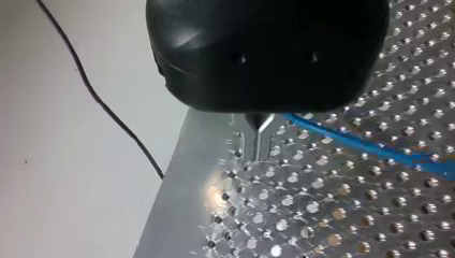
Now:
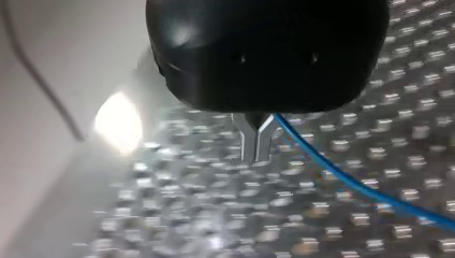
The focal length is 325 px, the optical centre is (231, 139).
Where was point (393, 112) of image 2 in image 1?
[415, 141]
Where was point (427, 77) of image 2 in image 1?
[439, 111]
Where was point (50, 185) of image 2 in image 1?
[151, 207]
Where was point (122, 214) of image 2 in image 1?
[217, 229]
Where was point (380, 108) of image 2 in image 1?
[405, 137]
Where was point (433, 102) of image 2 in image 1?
[444, 132]
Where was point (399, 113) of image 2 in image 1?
[420, 142]
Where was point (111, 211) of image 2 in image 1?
[207, 227]
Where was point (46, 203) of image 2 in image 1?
[152, 222]
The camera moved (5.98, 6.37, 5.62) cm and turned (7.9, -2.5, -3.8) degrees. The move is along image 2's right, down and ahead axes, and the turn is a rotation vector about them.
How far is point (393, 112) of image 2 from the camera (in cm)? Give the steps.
Match in image 1: (415, 141)
Lens distortion: small
With the camera's turn undone = (415, 141) rotated by (-7.9, 2.5, 3.8) degrees = (435, 200)
Shift in y = 200 - 112 = 88 px
Pixels from centre = 200 - 139 = 61 px
Depth = (focal length * move down - pixels from centre * move ahead) / shift = (325 * 6.37 - 61 * 5.62) / 88 = (2070.25 - 342.82) / 88 = 1727.43 / 88 = 19.6 cm
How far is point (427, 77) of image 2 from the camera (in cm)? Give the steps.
Match in image 1: (439, 111)
Lens distortion: small
With the camera's turn undone = (439, 111) rotated by (-7.9, 2.5, 3.8) degrees = (460, 170)
Shift in y = 170 - 77 = 93 px
Pixels from centre = 170 - 139 = 31 px
Depth = (focal length * move down - pixels from centre * move ahead) / shift = (325 * 6.37 - 31 * 5.62) / 93 = (2070.25 - 174.22) / 93 = 1896.03 / 93 = 20.4 cm
